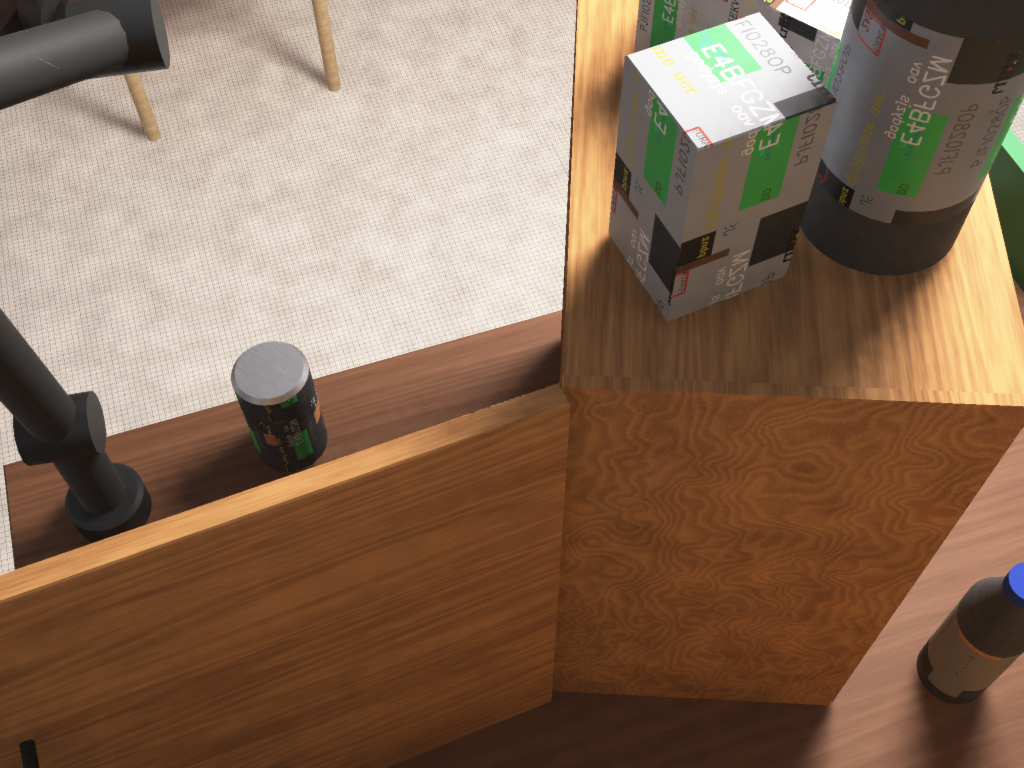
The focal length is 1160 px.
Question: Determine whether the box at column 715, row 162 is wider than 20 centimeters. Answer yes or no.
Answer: no

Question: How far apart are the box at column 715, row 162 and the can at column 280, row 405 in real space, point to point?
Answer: 55.8 centimeters

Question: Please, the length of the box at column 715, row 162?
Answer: 13.9 centimeters

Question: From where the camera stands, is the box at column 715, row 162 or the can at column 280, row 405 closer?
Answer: the box

